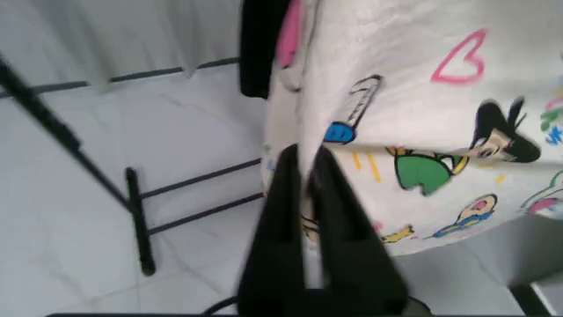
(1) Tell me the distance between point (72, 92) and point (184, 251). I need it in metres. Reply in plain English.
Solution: Straight line: 0.89 metres.
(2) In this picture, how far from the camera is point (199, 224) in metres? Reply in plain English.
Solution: The depth is 1.02 metres.
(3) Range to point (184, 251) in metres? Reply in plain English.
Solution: That's 0.97 metres.
